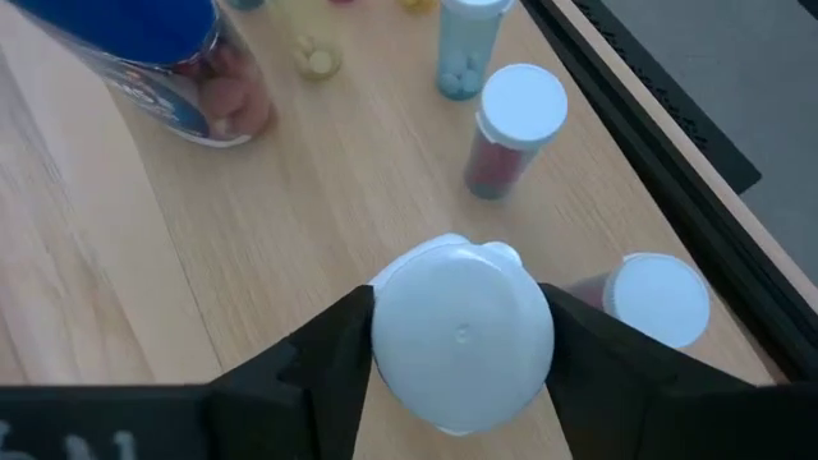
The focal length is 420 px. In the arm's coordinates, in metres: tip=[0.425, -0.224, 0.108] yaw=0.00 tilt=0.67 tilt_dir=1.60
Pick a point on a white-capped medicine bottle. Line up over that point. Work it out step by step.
White-capped medicine bottle: at (462, 335)
Where the gripper would land: (455, 304)
Gap right in the picture ≈ -0.001 m
Gap up in the picture ≈ -0.010 m
Picture right, in the arm's axes = (cos(yaw), sin(yaw)) = (cos(0.00), sin(0.00)) = (1.000, 0.000)
Picture up, in the arm's axes = (-sin(yaw), cos(yaw)) = (0.000, 1.000)
Move = gap right × picture right + gap up × picture up = -0.001 × (1.000, 0.000) + (-0.010) × (0.000, 1.000) = (-0.001, -0.010) m
Goal = tip + move = (0.425, -0.224) + (-0.001, -0.010) = (0.424, -0.234) m
Distance to move = √((-0.001)² + (-0.010)²) = 0.010 m
Lined up already (within 0.02 m)? 0.010 < 0.02, so yes
